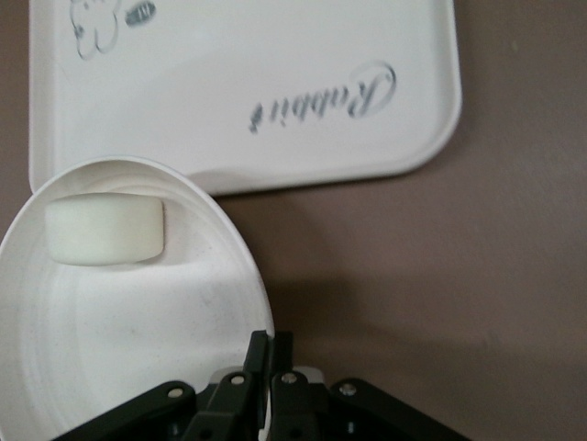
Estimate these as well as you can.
Which is closer: the spot at pixel (x=260, y=352), the spot at pixel (x=441, y=339)?
A) the spot at pixel (x=260, y=352) B) the spot at pixel (x=441, y=339)

A)

Judging from the image, how far is the bun near (x=104, y=231) from the spot at pixel (x=353, y=113)?
A) 21.9 cm B) 51.9 cm C) 33.7 cm D) 14.2 cm

D)

the depth at the bun near (x=104, y=231)?
A) 8.2 cm B) 12.1 cm C) 5.5 cm D) 17.8 cm

D)

What's the range from the camera to the spot at pixel (x=353, y=113)?
A) 32.9 cm B) 18.9 cm

B)

